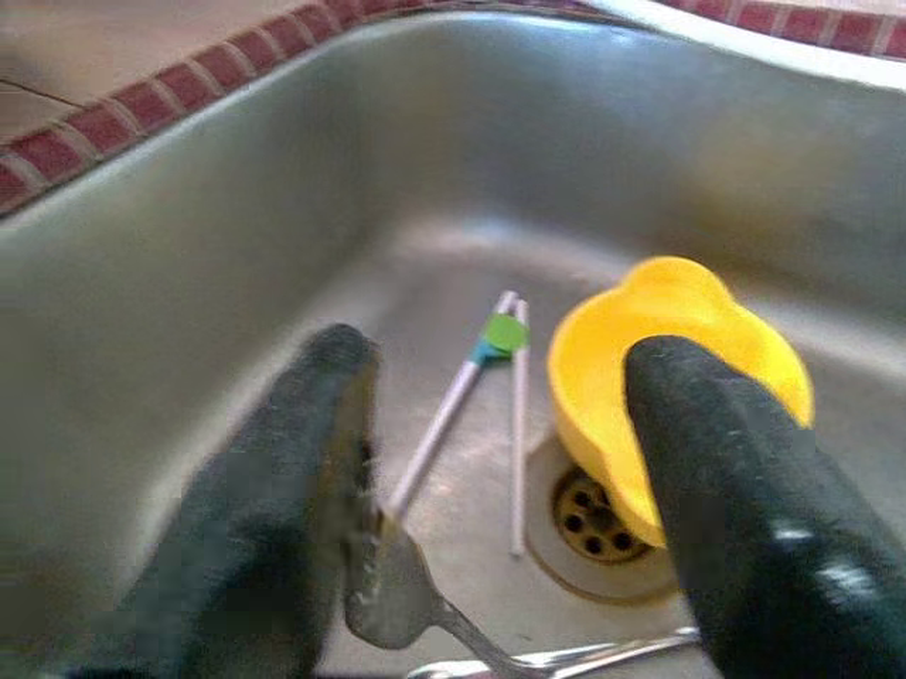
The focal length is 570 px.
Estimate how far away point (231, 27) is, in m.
0.268
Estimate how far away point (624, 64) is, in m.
0.260
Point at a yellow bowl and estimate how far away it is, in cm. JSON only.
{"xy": [668, 296], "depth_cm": 27.4}
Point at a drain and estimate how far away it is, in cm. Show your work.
Position in the image: (589, 526)
Edges: (559, 483), (621, 562)
Span in the image = √((621 - 559)² + (562 - 483)²) = 100 px
Physical span ≈ 4.3 cm
Distance from the camera = focal length × physical span / span in the image = 570 × 4.3 / 100 = 24.5 cm
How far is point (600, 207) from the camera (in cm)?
31.1
